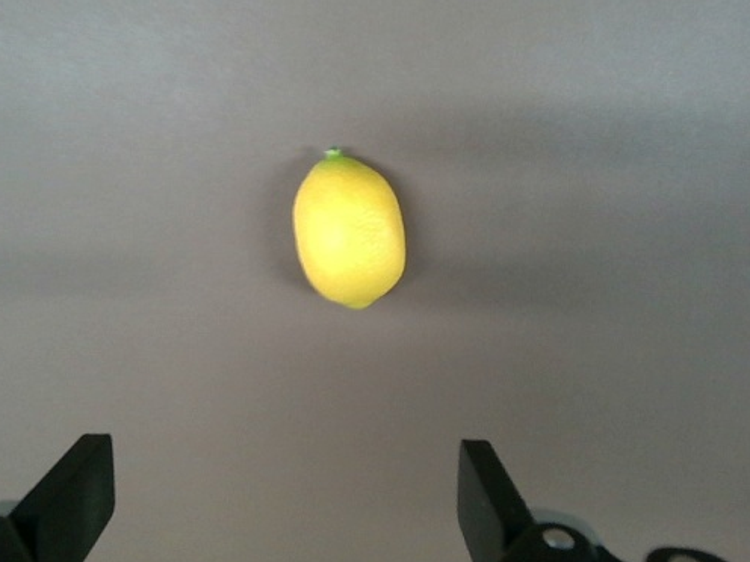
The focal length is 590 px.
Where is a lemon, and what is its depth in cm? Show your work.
Pixel: (347, 221)
Opposite edges: (337, 149), (360, 308)
Apparent span = √((360 − 337)² + (308 − 149)²) = 161 px
Actual span ≈ 9.2 cm
Depth = focal length × actual span ÷ apparent span = 590 × 9.2 ÷ 161 = 33.7 cm
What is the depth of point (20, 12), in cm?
34.1
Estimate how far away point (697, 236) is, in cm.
37.1
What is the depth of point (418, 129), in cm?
35.6
